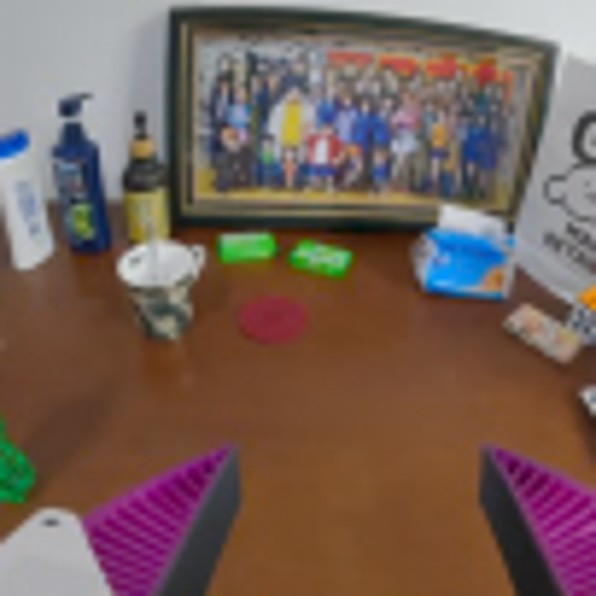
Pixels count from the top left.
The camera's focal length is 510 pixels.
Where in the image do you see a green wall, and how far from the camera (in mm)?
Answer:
There isn't a green wall in this view.
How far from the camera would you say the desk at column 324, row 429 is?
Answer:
535 mm.
